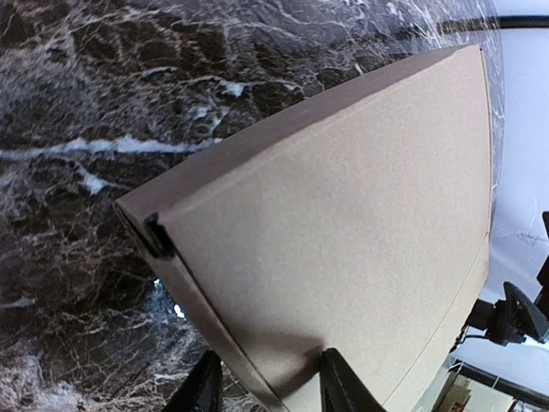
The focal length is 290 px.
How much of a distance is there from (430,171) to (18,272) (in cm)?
17.5

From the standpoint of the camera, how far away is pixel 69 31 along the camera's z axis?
7.6cm

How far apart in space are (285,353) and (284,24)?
0.145 m

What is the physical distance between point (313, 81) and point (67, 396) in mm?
203

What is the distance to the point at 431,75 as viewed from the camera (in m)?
0.111

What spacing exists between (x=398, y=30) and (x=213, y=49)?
0.171 m

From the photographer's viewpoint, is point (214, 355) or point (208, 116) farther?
point (208, 116)

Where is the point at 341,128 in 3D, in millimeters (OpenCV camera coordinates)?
(21, -22, 79)

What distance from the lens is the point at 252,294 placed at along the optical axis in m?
0.069

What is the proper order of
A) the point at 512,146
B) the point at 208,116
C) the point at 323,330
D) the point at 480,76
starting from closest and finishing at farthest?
1. the point at 323,330
2. the point at 208,116
3. the point at 480,76
4. the point at 512,146

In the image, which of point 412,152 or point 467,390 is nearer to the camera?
point 412,152

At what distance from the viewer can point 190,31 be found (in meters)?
0.104

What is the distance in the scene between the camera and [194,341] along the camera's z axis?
0.133 meters

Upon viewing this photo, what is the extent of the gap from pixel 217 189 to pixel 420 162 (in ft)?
0.299

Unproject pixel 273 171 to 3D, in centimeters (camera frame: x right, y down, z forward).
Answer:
(0.1, -0.8, 6.7)

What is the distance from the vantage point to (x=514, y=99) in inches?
21.17

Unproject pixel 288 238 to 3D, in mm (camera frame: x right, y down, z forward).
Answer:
(5, 8, 73)

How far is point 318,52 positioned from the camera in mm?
147

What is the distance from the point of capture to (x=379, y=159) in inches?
3.63

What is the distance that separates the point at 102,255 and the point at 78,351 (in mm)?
47

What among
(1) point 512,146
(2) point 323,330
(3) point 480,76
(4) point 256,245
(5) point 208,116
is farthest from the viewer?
(1) point 512,146

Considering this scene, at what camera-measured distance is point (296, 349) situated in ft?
0.266

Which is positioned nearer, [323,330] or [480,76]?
[323,330]
